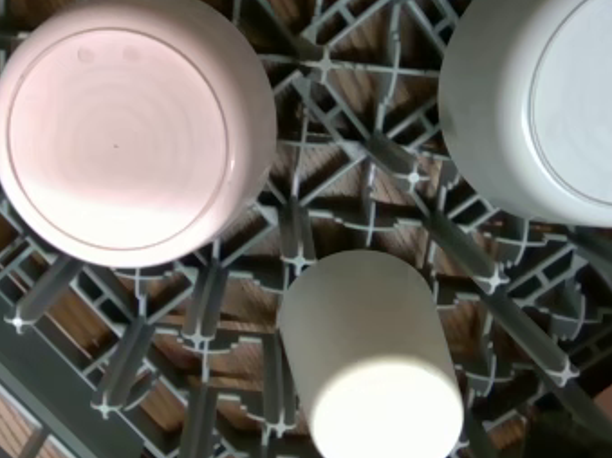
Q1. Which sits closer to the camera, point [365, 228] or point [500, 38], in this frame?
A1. point [500, 38]

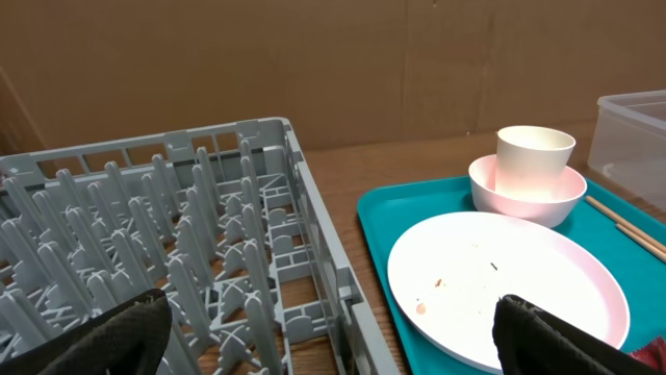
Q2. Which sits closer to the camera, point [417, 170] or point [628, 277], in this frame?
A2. point [628, 277]

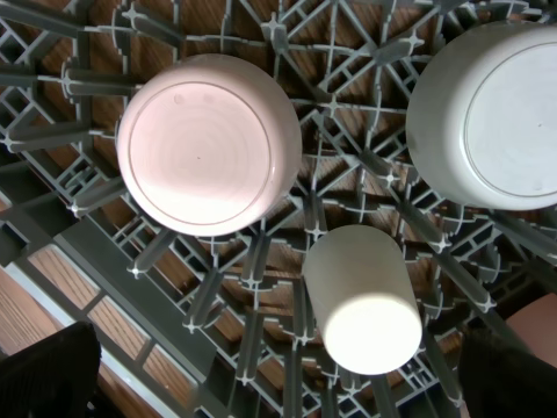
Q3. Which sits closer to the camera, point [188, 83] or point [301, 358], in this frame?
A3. point [188, 83]

